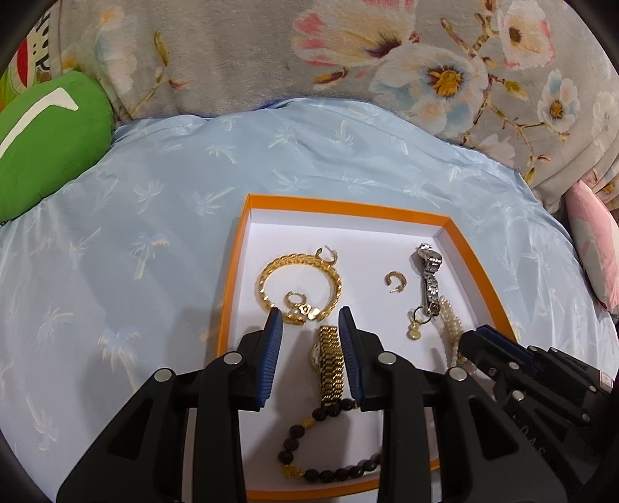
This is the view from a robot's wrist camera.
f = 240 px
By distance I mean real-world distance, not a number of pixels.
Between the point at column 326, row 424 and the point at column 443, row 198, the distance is 31.2 centimeters.
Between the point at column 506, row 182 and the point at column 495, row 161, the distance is 5.5 centimeters.
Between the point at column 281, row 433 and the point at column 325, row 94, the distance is 43.6 centimeters.
